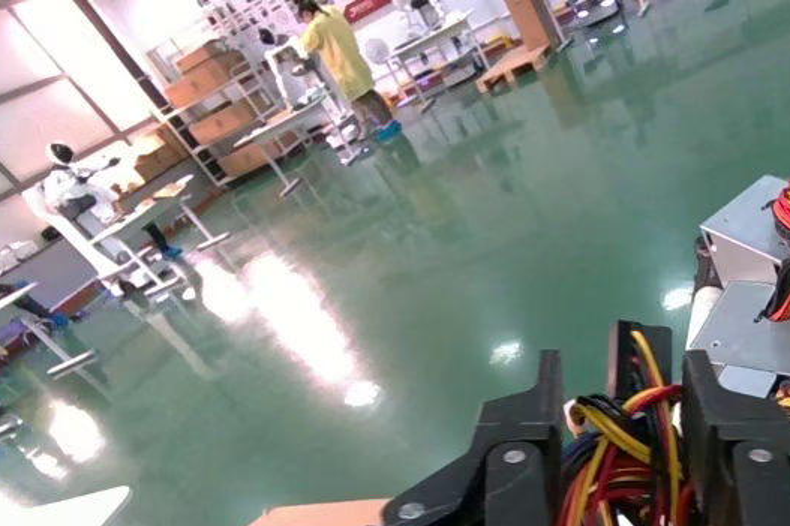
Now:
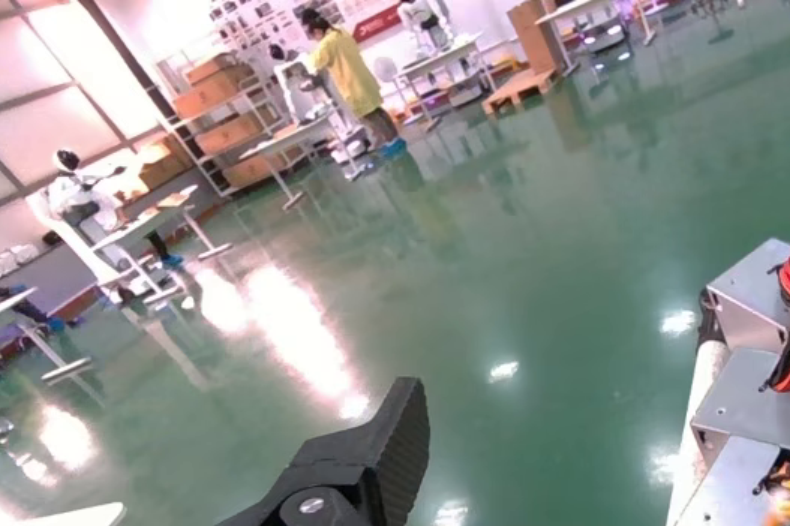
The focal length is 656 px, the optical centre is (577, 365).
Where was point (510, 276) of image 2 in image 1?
[509, 254]
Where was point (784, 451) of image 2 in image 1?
[781, 378]
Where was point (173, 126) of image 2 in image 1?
[165, 116]
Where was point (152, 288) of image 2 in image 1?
[152, 280]
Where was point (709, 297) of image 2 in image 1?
[704, 240]
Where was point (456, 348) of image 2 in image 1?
[457, 328]
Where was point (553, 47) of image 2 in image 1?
[546, 22]
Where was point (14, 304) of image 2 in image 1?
[15, 300]
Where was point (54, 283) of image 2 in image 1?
[55, 279]
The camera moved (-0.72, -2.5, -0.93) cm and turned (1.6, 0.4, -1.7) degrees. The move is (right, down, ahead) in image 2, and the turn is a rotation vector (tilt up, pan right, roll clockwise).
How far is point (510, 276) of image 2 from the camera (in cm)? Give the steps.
In image 1: (509, 254)
Lens distortion: small
With the camera's turn undone = (509, 254) rotated by (-1.6, -0.4, 1.7) degrees = (508, 271)
Parallax in y = 271 - 276 = -5 px, too small to triangulate
Estimated depth ≈ 329.3 cm
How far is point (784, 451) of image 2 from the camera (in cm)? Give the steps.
In image 1: (781, 378)
Lens distortion: small
With the camera's turn undone = (781, 378) rotated by (-1.6, -0.4, 1.7) degrees = (775, 402)
Parallax in y = 402 - 451 = -49 px
Pixels from centre = 402 - 365 = 37 px
Depth = (focal length × move down - pixels from centre × move ahead) / parallax = (656 × (-2.5) - 37 × (-0.93)) / (-49) = (-1640 - (-34.41)) / (-49) = -1605.59 / (-49) = 32.8 cm
